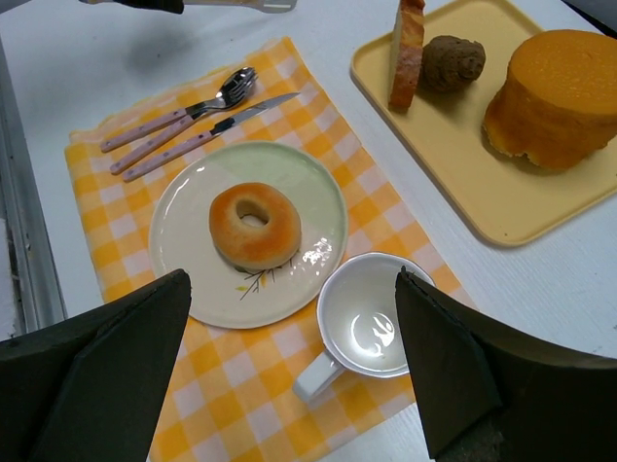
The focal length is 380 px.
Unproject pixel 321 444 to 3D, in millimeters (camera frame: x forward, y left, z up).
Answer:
(315, -11, -179)

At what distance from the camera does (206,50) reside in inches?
20.83

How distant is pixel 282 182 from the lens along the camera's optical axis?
0.421m

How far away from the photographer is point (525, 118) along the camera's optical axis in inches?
14.05

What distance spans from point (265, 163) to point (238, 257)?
0.413 ft

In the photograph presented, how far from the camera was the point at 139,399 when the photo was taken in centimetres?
10.3

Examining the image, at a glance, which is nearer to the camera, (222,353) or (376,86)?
(222,353)

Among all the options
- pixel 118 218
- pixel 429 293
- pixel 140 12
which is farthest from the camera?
pixel 140 12

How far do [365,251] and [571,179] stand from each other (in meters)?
0.228

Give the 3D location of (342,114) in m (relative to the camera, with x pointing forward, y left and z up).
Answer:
(0.459, -0.040, 0.140)

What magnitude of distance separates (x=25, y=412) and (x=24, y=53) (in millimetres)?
708

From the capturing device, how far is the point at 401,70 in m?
0.397

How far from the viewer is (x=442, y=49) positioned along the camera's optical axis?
0.404m

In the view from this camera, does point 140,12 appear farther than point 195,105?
Yes

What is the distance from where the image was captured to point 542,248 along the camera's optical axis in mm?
367

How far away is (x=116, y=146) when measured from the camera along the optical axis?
0.471 m

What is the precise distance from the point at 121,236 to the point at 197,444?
0.228 meters

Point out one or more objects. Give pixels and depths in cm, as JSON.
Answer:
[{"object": "rough brown chunk", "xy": [452, 63], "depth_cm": 38.9}, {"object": "bread", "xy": [255, 226], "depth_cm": 38.0}, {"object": "placemat", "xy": [240, 387], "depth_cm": 34.0}]
